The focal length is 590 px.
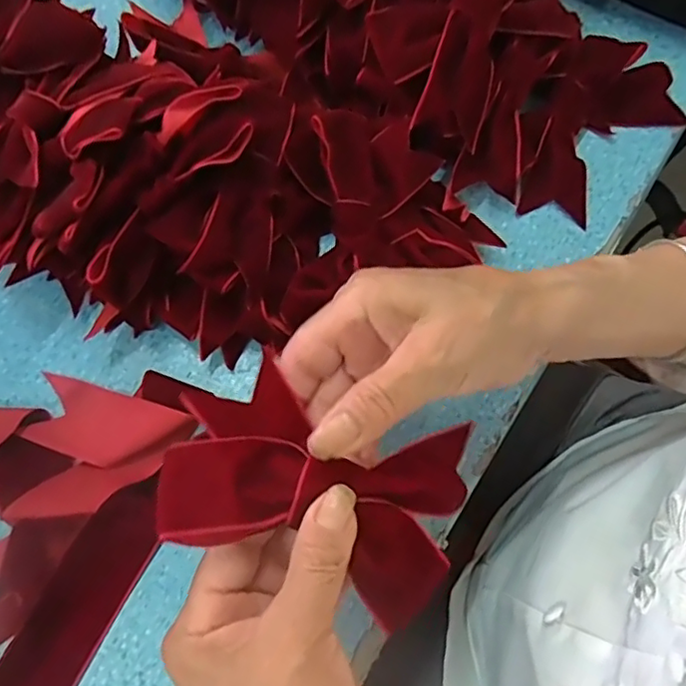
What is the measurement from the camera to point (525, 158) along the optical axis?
348mm

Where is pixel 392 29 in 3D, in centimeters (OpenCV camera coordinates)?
(2.6, -16.5, 31.2)

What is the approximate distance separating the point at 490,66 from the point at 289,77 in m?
0.12

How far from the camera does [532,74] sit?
34.3cm

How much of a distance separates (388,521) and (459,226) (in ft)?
0.58

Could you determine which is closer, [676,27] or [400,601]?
[400,601]

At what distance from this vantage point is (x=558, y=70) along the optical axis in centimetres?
35.5

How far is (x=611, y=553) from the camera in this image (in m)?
0.27

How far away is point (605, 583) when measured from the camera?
0.873 ft

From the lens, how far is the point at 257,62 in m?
0.37

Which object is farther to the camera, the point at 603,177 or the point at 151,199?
the point at 603,177

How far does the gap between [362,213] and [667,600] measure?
0.22 m

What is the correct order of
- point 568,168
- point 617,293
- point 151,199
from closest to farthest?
point 617,293 < point 151,199 < point 568,168

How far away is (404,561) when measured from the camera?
0.24 metres

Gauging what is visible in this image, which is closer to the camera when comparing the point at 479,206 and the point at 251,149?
the point at 251,149

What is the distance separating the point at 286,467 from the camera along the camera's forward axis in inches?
9.58

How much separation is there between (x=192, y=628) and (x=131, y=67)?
27.8cm

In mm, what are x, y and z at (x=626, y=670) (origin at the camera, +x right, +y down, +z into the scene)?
(109, 126, 228)

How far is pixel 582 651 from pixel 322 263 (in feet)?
0.73

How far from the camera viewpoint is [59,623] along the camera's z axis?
0.29m

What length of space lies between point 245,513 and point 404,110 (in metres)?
0.23

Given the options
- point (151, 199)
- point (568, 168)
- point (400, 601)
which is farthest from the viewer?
point (568, 168)

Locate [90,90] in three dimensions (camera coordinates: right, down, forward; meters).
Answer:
(-0.133, -0.133, 0.311)
